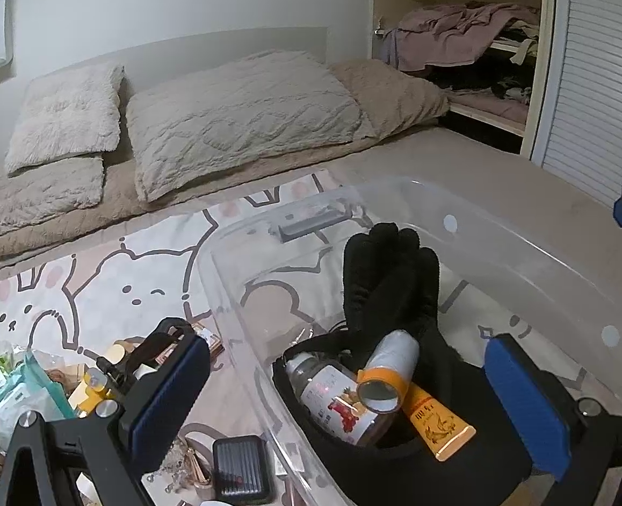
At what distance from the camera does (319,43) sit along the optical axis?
1.146m

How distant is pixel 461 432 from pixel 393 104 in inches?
38.44

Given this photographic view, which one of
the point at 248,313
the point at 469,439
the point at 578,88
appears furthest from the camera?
the point at 578,88

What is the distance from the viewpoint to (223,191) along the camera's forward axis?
0.789 m

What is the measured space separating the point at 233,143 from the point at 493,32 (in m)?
0.861

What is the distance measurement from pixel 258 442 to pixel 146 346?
19.8 cm

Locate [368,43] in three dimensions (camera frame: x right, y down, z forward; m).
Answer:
(0.235, -0.926, 1.237)

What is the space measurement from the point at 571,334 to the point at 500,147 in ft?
2.616

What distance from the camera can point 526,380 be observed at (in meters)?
0.073

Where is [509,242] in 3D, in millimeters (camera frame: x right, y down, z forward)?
(182, -8, 266)

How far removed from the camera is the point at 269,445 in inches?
12.58

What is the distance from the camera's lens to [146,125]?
0.800 m

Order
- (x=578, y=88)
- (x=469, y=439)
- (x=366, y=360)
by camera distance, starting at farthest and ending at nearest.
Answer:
(x=578, y=88), (x=366, y=360), (x=469, y=439)

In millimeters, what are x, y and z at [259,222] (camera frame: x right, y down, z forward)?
(-50, -29, 318)

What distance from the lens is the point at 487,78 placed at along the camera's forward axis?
37.78 inches

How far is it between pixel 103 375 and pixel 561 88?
1.156 m

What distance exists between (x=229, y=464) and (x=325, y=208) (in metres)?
0.295

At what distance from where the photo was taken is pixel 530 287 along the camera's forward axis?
256 millimetres

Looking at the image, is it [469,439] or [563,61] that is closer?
[469,439]

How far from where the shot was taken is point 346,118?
2.962 ft

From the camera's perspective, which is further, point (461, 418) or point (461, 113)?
point (461, 113)

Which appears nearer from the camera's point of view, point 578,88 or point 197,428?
point 197,428

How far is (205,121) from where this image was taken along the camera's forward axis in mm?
786
